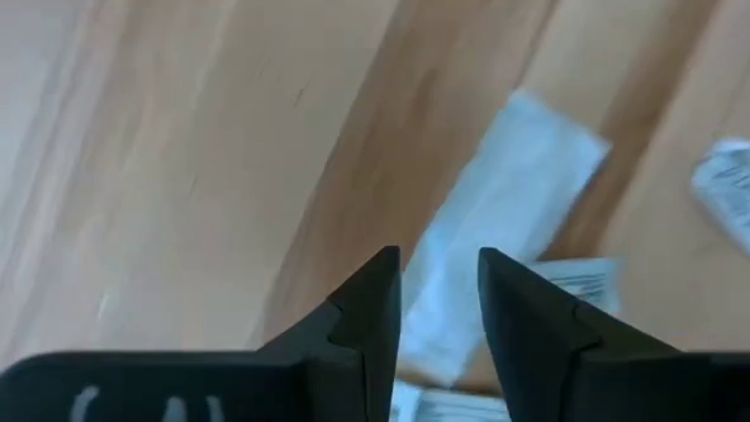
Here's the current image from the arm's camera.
### As pictured, are the gripper fingers to the right or the left of the printed white packet at 577,281?
Left

### Which way along the left-right axis of the frame is the hand from the long pale strip wrapper at 499,214?
Left

### The printed white packet at 577,281 doesn't move. Which direction in the frame, up or down, does the long pale strip wrapper at 499,214 have to travel to reach it?
Down

